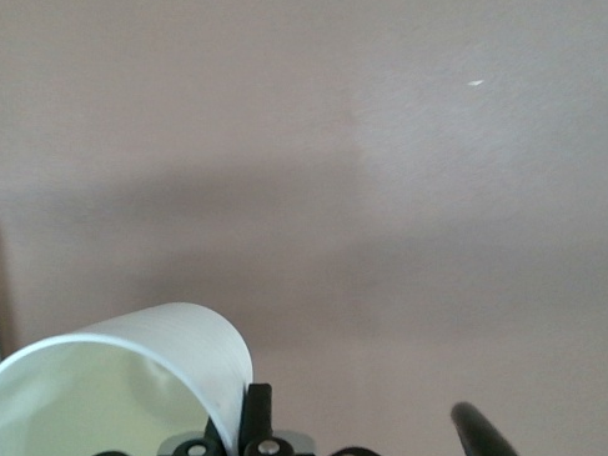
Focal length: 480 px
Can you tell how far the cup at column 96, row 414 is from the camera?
17.2 centimetres
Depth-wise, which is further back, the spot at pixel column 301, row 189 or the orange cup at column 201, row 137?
Not found
